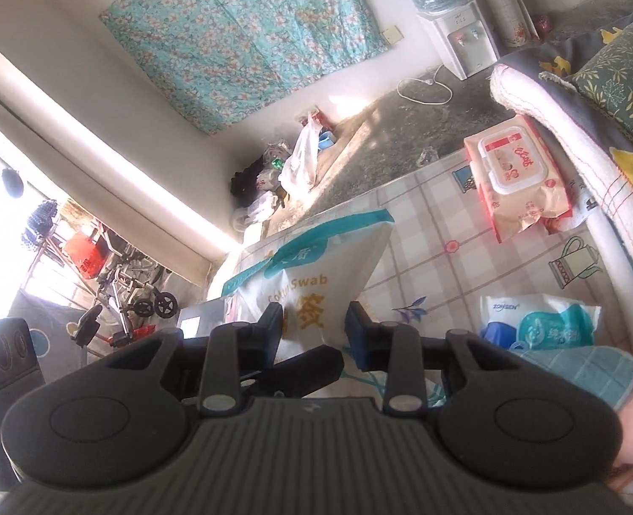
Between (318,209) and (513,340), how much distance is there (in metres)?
1.286

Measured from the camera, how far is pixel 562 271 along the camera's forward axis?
294mm

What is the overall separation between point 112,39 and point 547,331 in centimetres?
218.2

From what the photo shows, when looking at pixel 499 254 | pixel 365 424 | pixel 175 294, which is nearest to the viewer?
pixel 365 424

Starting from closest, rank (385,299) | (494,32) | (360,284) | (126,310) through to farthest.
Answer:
(360,284) < (385,299) < (494,32) < (126,310)

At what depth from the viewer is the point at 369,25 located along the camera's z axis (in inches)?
50.23

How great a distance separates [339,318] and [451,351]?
5.1 centimetres

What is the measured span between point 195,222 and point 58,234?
1.521m

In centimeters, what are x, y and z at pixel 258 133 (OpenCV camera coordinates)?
(-35.7, -75.7, 182.5)

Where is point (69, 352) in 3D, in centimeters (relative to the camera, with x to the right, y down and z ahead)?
(-183.8, 75.0, 176.5)

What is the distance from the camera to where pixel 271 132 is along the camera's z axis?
1822mm

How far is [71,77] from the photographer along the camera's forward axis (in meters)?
1.056

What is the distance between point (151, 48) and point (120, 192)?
0.841 m

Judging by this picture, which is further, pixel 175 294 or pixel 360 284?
pixel 175 294

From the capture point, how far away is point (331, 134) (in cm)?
171.4

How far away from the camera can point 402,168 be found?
1.261 m

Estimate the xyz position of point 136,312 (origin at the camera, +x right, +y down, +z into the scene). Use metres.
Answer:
(-1.346, 0.429, 2.082)

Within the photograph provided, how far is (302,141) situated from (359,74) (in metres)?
0.507

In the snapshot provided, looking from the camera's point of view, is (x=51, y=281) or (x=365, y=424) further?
(x=51, y=281)

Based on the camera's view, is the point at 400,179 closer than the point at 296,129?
Yes

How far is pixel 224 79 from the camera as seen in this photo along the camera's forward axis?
151.0 cm

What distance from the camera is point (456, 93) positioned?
1.264 m

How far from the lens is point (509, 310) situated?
283mm
